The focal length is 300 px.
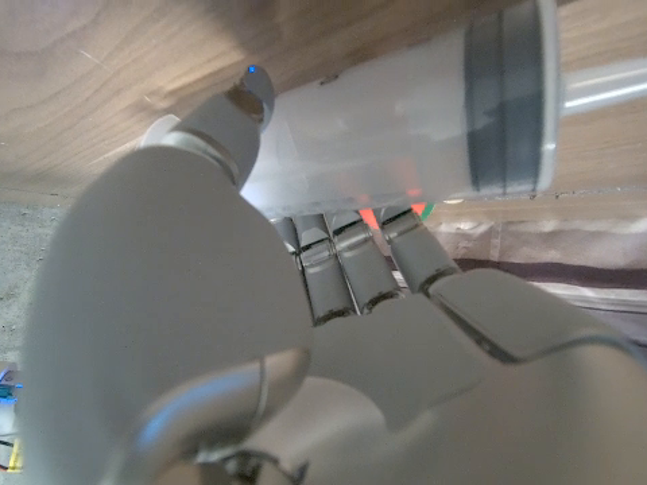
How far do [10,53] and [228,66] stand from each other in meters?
0.094

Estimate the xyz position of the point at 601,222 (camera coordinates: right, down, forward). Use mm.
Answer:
(475, -30, 536)

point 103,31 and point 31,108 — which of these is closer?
point 103,31

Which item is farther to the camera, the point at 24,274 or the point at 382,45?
the point at 24,274

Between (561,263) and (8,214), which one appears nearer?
(561,263)

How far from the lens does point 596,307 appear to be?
0.534 m

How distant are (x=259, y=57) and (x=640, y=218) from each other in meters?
0.668

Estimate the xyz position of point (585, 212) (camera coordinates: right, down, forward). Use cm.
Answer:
(39.8, -4.2, 47.6)

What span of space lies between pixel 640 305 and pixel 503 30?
0.649 metres

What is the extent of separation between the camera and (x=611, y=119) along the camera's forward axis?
0.564ft

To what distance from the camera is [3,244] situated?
24.04 inches

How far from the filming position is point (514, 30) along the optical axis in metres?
0.084

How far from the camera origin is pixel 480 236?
2.127ft

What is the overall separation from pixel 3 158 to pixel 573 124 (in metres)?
0.477

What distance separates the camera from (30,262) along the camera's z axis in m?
0.643

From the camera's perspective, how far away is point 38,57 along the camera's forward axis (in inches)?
5.11

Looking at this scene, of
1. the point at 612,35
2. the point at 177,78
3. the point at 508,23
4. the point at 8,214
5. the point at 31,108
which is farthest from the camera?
the point at 8,214

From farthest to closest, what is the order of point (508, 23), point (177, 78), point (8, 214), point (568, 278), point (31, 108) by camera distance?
point (8, 214) > point (568, 278) > point (31, 108) > point (177, 78) > point (508, 23)

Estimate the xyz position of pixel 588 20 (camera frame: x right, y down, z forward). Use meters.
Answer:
(0.087, -0.067, 0.104)

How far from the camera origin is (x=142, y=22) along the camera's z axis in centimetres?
10.8

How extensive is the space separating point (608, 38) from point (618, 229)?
22.53 inches

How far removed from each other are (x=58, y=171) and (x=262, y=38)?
0.366 m

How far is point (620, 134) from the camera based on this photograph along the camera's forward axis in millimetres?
191
